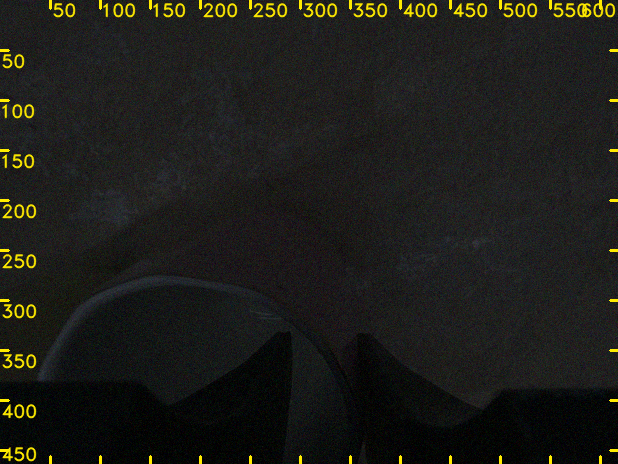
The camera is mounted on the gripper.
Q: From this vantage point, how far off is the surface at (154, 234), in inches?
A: Approximately 8.4 inches
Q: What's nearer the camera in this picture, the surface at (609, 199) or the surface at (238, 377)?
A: The surface at (238, 377)
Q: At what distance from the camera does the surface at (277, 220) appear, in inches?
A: Approximately 7.4 inches
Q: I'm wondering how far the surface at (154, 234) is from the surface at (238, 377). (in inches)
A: Approximately 5.4 inches
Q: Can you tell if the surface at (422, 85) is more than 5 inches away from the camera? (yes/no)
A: Yes
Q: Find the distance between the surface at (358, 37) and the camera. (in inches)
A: Approximately 7.1 inches
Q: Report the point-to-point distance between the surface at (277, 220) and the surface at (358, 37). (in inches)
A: Approximately 3.4 inches
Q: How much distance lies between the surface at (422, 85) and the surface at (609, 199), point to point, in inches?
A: Approximately 4.1 inches
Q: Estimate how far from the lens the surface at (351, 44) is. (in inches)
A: Approximately 7.2 inches
